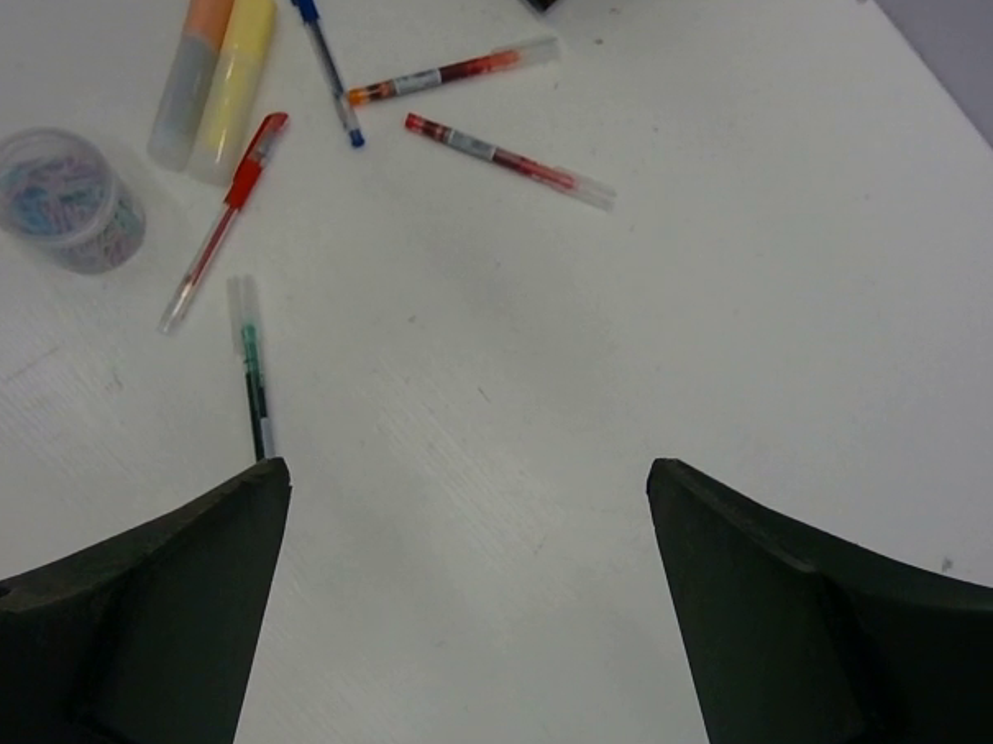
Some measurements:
Is the red pen at x=258, y=156 located at the right of the gripper, in this picture?
a) Yes
b) No
Answer: b
In which lateral direction, left or right, does the yellow highlighter sit relative to the gripper?
a) left
b) right
Answer: a
What's the left-right separation from the fingertips to the blue pen at x=348, y=124?
a) left 7 cm
b) right 7 cm
Answer: a
Estimate how much forward motion is left before the fingertips draw even with the blue pen at x=348, y=124.
a) 58 cm
b) 29 cm
c) 15 cm
Answer: b
